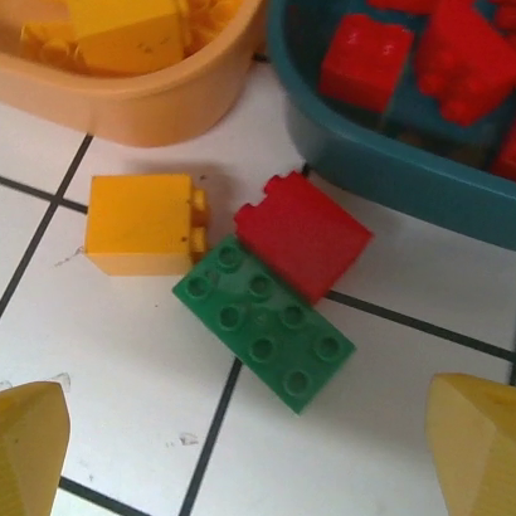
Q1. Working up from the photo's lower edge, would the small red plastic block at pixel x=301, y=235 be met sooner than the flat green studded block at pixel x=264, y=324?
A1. no

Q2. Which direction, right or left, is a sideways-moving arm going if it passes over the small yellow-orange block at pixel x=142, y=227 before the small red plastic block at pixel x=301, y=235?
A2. right

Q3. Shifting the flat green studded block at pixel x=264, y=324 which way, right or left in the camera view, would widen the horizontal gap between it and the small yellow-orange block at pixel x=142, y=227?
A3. right

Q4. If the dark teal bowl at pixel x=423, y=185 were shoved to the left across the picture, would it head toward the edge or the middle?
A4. the middle

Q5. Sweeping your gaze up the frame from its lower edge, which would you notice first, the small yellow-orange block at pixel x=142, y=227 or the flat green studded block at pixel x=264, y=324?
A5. the flat green studded block

